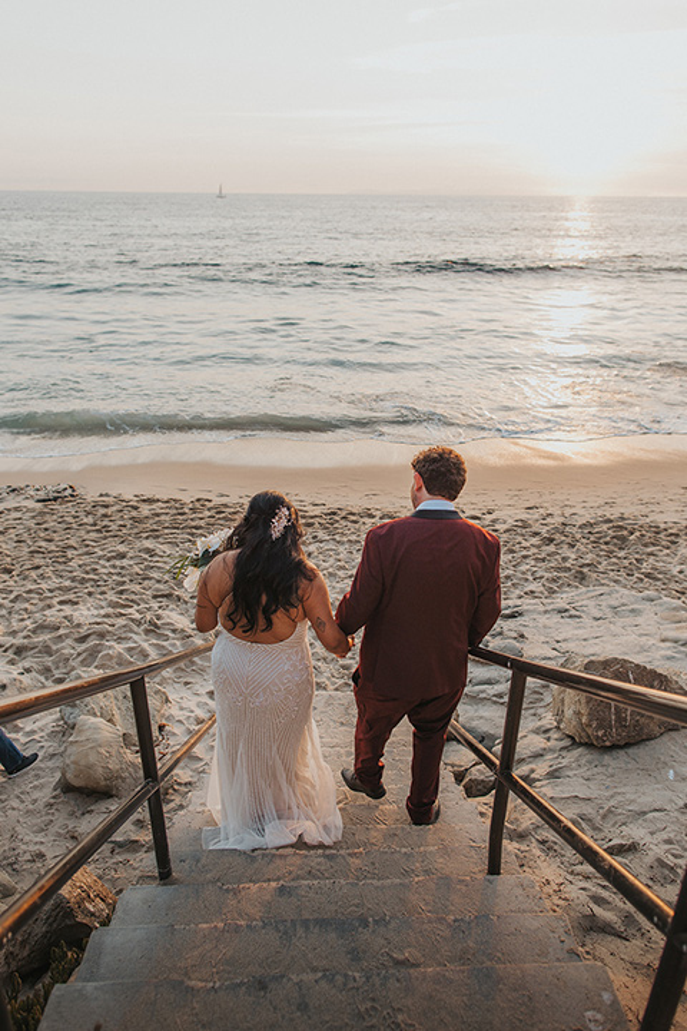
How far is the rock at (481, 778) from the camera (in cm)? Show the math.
Edges: (462, 781), (496, 781)
True size ~ 19.2 cm
Size in pixels = 496 - 462 = 34 px
Focal length ~ 640 px
Depth = focal length * true size / size in pixels = 640 * 19.2 / 34 = 361.4 cm
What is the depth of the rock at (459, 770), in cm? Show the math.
Edges: (452, 776), (477, 758)
True size ~ 18.0 cm
Size in pixels = sqrt((477 - 452)**2 + (776 - 758)**2) = 31 px
Depth = focal length * true size / size in pixels = 640 * 18.0 / 31 = 371.6 cm
